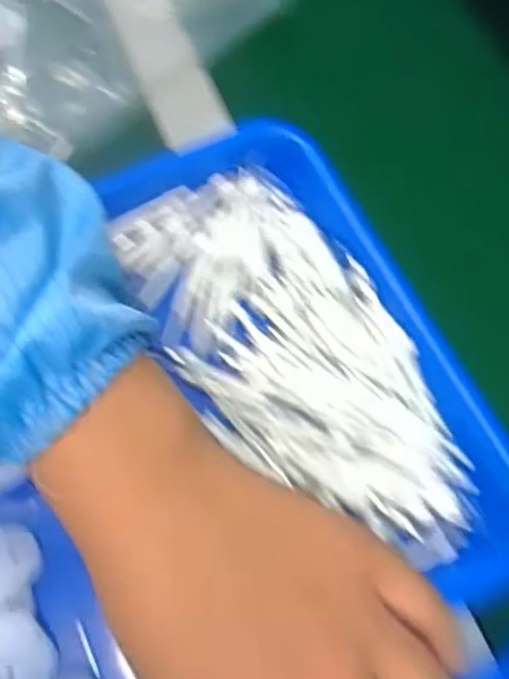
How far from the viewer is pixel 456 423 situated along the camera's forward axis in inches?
14.02

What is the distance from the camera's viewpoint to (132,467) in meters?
0.238

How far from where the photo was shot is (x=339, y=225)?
0.381m

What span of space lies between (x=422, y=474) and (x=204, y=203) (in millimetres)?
172

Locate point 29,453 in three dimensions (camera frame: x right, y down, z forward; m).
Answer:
(-0.078, 0.039, 0.235)

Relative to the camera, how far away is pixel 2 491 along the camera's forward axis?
1.060 feet

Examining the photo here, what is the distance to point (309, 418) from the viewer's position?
0.352 metres

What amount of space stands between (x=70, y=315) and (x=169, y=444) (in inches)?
2.27

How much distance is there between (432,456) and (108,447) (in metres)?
0.176

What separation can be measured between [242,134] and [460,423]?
0.592 feet

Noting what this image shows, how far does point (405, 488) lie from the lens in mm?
350

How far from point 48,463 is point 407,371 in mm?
190

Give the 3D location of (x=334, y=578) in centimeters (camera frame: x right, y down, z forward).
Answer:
(2.3, 7.7, 24.9)

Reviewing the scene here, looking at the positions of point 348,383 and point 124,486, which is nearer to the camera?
point 124,486

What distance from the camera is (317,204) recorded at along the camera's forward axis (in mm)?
382

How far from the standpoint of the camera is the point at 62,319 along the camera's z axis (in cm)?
22.5

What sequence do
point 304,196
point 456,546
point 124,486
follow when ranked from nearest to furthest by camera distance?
1. point 124,486
2. point 456,546
3. point 304,196

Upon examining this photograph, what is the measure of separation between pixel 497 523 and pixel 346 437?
0.071 m

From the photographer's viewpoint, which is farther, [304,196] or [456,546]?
[304,196]

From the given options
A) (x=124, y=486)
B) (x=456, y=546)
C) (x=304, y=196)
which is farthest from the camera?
(x=304, y=196)

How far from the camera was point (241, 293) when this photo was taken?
0.366 m

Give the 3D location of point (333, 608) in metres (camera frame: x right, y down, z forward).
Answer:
(0.022, 0.084, 0.245)
